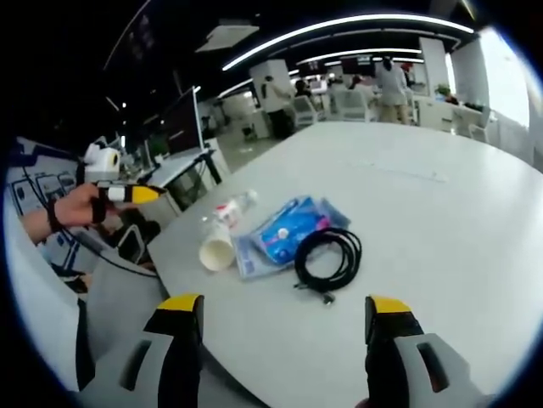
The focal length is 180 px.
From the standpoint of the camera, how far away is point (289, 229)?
12.78 inches

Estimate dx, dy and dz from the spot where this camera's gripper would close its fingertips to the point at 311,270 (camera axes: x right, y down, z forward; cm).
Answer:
(3.9, 3.7, 14.3)

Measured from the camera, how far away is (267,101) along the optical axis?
290.8cm

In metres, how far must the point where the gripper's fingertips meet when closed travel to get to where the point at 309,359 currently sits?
0.133

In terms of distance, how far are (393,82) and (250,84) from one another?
3486 mm

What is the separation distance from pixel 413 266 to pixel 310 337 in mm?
186

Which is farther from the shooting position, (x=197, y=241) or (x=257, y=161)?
(x=257, y=161)

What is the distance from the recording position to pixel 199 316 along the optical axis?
0.084 m

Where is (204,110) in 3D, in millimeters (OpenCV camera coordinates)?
(-1983, -2686, 3882)

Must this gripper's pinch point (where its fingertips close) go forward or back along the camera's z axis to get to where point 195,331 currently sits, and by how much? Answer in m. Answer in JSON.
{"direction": "back", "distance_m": 0.060}

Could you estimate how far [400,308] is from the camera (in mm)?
71

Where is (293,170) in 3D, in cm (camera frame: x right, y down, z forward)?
(4.2, -13.6, 57.6)

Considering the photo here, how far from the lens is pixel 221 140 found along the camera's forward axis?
4094mm

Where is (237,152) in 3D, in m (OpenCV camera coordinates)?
(-0.920, -1.273, 3.623)

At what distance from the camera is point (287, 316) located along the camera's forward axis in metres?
0.221

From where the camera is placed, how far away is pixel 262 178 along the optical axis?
0.595 m

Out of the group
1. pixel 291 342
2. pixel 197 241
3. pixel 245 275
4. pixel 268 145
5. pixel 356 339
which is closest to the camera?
pixel 356 339

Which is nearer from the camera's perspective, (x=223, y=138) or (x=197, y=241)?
(x=197, y=241)

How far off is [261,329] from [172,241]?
377mm

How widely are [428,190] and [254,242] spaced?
0.421 m

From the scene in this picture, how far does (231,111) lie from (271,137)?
57.85 inches

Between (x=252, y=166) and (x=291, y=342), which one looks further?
(x=252, y=166)

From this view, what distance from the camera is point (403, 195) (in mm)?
340

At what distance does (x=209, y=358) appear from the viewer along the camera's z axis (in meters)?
0.185

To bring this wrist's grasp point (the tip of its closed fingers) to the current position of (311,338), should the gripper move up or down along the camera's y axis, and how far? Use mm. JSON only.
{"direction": "down", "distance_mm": 107}

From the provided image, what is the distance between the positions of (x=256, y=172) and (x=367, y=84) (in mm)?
2883

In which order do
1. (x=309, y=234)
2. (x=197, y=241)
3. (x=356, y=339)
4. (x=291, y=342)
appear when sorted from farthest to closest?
(x=197, y=241)
(x=309, y=234)
(x=291, y=342)
(x=356, y=339)
